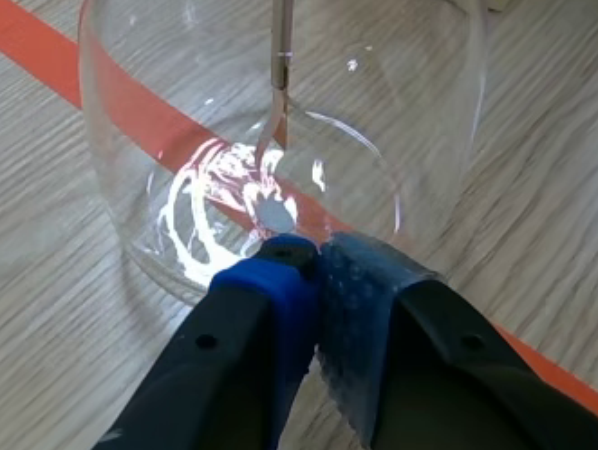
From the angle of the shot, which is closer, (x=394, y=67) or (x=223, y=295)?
(x=223, y=295)

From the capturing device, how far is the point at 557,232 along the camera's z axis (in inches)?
8.11

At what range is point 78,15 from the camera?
25.5 centimetres

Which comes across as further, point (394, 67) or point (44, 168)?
point (44, 168)

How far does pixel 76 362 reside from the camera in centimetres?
17.9

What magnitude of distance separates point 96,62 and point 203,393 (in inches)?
3.47

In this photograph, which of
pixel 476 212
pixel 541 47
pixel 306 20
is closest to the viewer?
pixel 306 20

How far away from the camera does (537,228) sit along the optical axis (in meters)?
0.207

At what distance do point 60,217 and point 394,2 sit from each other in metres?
0.119

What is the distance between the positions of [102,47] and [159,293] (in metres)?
0.074

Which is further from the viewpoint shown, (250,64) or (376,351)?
(250,64)

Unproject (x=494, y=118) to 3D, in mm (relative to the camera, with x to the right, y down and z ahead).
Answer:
(62, -34, 230)

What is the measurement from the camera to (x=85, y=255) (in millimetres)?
197

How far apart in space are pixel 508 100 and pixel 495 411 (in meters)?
0.175

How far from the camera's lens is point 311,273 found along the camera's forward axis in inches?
4.64

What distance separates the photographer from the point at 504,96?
236 millimetres

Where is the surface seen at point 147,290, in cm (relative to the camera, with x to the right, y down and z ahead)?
(-4.1, 1.8, 19.2)

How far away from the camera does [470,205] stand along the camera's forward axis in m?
0.211

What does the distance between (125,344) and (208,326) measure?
98mm

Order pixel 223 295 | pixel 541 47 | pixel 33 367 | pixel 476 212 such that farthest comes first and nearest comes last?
pixel 541 47, pixel 476 212, pixel 33 367, pixel 223 295

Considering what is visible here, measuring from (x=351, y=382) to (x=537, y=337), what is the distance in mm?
91

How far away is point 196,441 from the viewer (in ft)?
0.229

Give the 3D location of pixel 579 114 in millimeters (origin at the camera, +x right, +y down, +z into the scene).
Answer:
(89, -35, 232)
